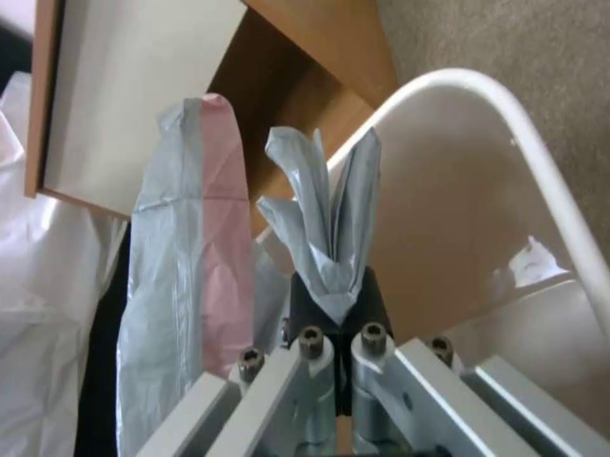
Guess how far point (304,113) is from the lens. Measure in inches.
Approximately 23.3in.
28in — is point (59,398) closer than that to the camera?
yes
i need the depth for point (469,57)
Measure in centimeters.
Maybe 43.7cm.
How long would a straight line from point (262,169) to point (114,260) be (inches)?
It comes to 12.3in.
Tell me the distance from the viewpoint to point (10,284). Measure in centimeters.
It's roughly 40.5cm from the lens.
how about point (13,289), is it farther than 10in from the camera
yes
